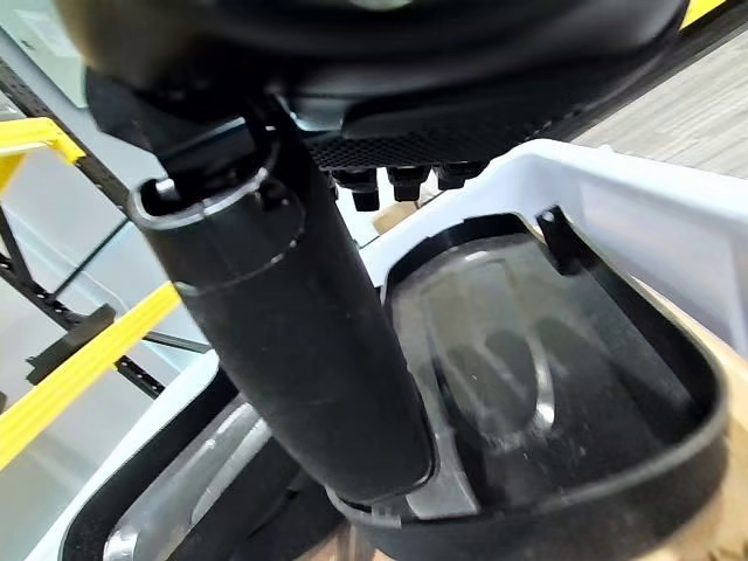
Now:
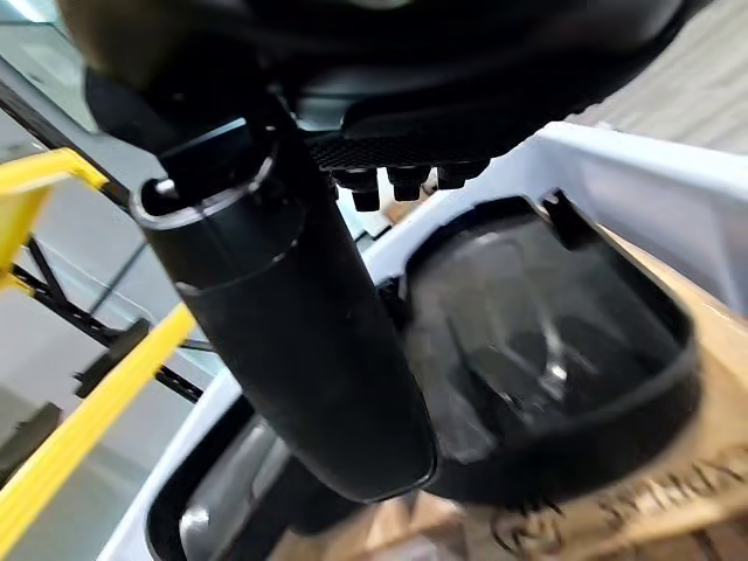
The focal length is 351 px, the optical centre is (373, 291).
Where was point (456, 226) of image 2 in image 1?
[444, 239]
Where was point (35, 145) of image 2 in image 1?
[12, 110]
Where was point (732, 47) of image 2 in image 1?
[726, 99]
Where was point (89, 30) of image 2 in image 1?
on the gripper
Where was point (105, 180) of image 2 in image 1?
[82, 154]
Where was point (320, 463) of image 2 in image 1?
on the gripper
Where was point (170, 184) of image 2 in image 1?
on the gripper
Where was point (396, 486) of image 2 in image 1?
on the gripper
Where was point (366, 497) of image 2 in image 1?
on the gripper
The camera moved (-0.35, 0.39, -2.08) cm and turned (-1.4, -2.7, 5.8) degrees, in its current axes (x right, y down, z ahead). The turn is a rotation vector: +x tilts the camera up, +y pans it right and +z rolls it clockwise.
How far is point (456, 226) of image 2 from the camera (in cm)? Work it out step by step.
Match in image 1: (444, 239)
Lens distortion: small
Corrected for the turn = (444, 239) rotated by (1.4, 2.7, -5.8) degrees = (456, 222)
Parallax in y = 222 - 226 = -4 px, too small to triangulate
Estimated depth ~ 35.0 cm
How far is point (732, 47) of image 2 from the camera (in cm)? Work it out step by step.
Match in image 1: (726, 99)
Lens distortion: too large to triangulate
Estimated depth ~ 103.5 cm
